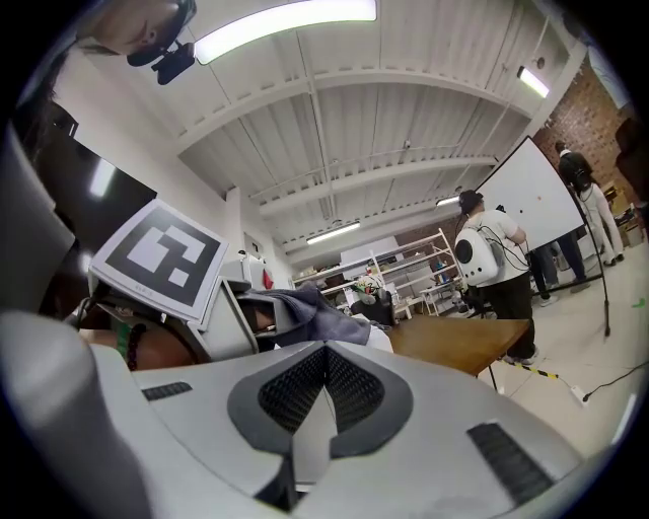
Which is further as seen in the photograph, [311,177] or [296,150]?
[311,177]

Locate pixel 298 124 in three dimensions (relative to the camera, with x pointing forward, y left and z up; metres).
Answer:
(1.369, 0.310, 1.532)

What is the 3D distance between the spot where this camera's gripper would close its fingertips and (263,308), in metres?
0.056

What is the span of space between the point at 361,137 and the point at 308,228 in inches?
90.94

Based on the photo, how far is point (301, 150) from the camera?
5.605 ft

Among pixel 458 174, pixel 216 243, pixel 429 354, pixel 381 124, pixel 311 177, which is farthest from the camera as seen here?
pixel 458 174

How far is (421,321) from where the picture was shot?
3.548 ft

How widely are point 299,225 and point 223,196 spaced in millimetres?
1762

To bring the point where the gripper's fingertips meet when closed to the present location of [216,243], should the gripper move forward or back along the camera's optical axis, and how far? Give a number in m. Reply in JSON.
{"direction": "back", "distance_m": 0.018}

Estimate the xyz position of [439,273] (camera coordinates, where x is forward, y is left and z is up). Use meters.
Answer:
(3.123, -2.667, -0.298)

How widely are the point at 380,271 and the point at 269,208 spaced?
2727 millimetres

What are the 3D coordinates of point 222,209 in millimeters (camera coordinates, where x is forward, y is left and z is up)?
(1701, 1335, 661)

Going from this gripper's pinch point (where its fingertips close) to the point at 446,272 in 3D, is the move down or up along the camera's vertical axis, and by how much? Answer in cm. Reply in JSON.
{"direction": "down", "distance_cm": 24.6}

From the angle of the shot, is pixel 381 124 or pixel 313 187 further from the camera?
pixel 313 187

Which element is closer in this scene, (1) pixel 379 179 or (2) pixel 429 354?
(2) pixel 429 354

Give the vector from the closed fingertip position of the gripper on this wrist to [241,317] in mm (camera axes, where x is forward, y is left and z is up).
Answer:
(-15, 49, 15)

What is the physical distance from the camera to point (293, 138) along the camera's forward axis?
4.972 ft

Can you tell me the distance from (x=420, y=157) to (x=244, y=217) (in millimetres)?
3103

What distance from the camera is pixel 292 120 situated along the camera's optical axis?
1.302 meters

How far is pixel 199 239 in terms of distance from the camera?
79 mm

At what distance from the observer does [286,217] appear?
297.4 cm

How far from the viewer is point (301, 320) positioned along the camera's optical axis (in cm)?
14.8

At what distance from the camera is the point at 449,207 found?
397.1 cm

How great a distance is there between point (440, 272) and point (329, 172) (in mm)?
3214

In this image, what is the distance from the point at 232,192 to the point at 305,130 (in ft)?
4.175

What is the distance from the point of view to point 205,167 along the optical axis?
1418 mm

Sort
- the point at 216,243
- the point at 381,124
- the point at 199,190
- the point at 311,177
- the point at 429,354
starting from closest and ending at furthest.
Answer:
the point at 216,243
the point at 429,354
the point at 199,190
the point at 381,124
the point at 311,177
